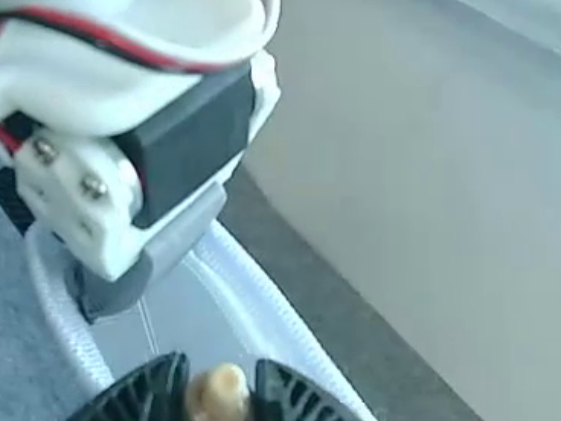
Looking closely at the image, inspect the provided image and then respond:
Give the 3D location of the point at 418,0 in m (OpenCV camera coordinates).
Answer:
(0.114, -0.173, 0.583)

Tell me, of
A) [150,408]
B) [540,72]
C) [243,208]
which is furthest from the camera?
[243,208]

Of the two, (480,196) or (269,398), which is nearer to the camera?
(269,398)

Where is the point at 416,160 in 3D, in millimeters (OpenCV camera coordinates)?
(113, -41, 575)

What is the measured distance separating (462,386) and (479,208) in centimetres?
13.8

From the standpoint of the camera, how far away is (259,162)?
708 millimetres

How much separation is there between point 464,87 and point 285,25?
21.8cm

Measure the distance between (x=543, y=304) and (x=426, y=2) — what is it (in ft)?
0.86

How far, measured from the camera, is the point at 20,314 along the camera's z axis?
380 millimetres

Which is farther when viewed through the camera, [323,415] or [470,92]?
[470,92]

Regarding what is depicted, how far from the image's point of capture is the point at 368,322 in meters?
0.56

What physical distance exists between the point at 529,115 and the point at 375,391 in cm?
22.7

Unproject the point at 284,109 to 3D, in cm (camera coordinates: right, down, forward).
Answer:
(0.4, -10.1, 68.9)

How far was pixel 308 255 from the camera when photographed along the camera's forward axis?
618mm

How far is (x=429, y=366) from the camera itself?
0.54 meters

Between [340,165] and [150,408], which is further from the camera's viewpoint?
[340,165]

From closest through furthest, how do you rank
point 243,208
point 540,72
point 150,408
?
point 150,408 → point 540,72 → point 243,208

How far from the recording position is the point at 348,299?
0.58 meters

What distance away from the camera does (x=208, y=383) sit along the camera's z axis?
12.1 centimetres

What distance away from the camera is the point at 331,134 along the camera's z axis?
0.64 meters

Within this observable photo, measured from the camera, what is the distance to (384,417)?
0.45 meters

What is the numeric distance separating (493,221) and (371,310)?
0.13 m

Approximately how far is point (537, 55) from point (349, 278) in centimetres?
23.5
